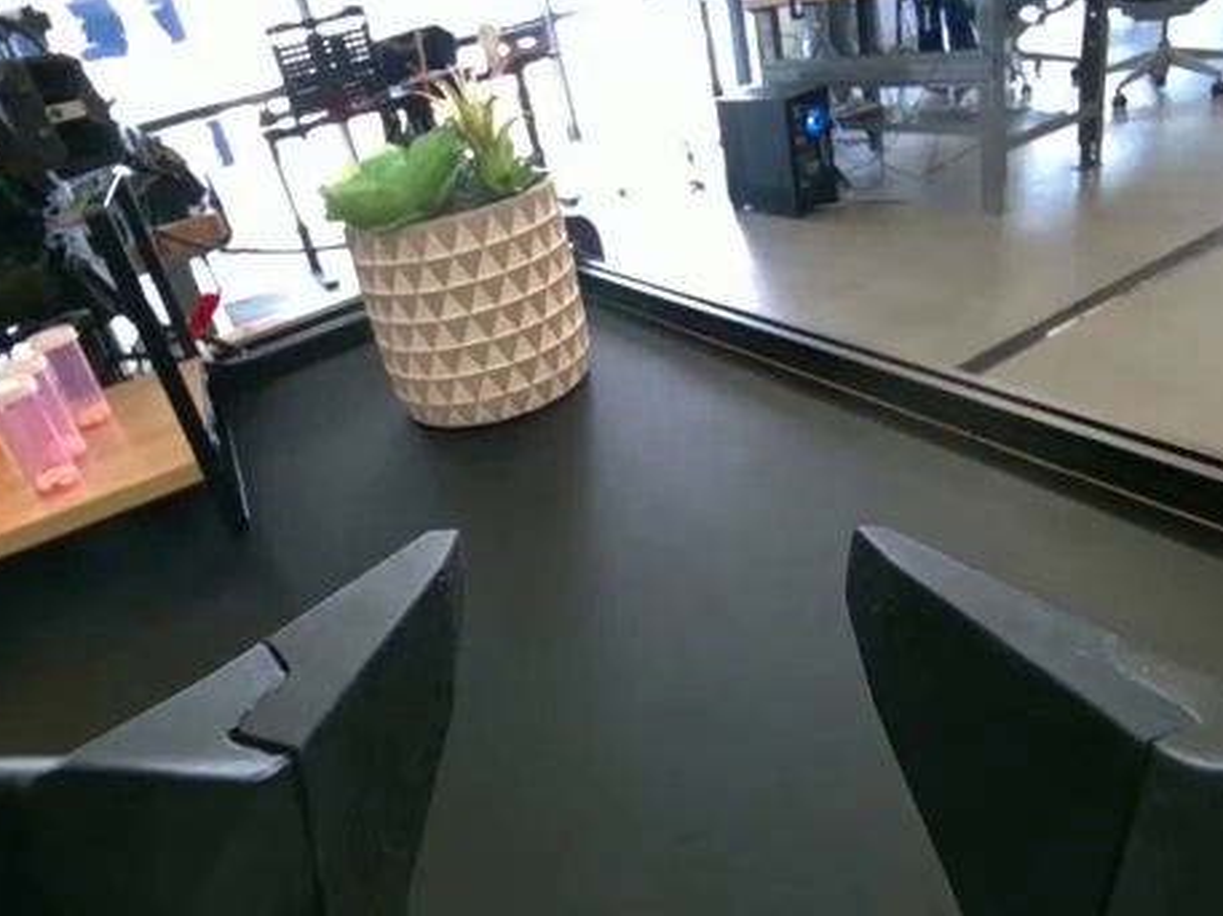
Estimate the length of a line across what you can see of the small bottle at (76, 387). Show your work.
True size ≈ 6.4 cm
Opposite edges: (48, 331), (96, 427)
Size in the image = √((96 - 48)² + (427 - 331)²) = 107 px
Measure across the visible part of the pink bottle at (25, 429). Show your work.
True size ≈ 6.4 cm
Opposite edges: (1, 380), (56, 490)
Size in the image = √((56 - 1)² + (490 - 380)²) = 123 px
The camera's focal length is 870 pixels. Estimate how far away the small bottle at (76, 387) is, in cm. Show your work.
Distance = focal length · true size / size in the image = 870 · 6.4 / 107 = 52.0 cm
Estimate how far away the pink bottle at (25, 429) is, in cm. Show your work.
Distance = focal length · true size / size in the image = 870 · 6.4 / 123 = 45.3 cm
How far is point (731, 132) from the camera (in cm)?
338.7
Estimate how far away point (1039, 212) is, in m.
2.846
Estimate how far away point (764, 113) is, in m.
3.209
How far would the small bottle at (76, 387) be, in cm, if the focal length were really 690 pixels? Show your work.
Distance = focal length · true size / size in the image = 690 · 6.4 / 107 = 41.3 cm
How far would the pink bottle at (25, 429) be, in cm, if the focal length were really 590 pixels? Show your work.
Distance = focal length · true size / size in the image = 590 · 6.4 / 123 = 30.7 cm
